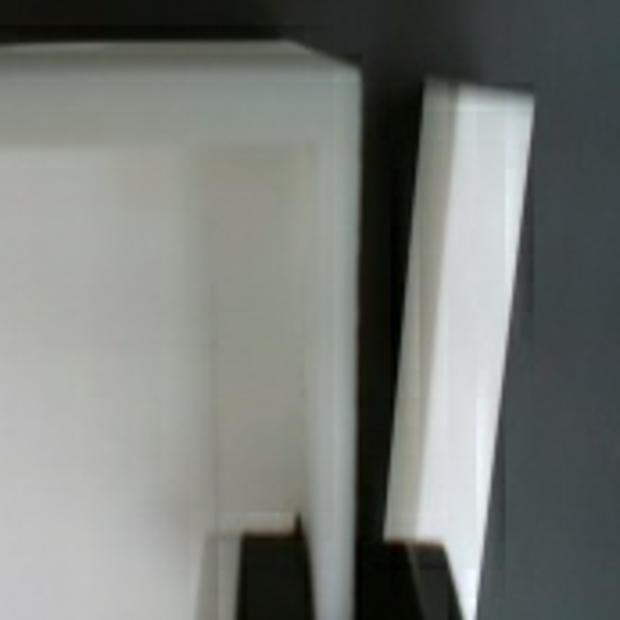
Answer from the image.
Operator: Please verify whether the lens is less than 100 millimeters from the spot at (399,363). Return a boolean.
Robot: False
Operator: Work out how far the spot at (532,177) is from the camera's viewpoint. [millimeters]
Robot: Roughly 189 millimeters.
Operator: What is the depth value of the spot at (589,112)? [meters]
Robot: Roughly 0.188 meters.
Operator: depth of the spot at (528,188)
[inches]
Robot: Roughly 7.4 inches.
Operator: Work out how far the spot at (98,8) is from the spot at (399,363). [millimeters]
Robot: Roughly 115 millimeters.
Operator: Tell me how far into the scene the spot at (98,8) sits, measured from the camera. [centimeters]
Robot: Roughly 16.6 centimeters.
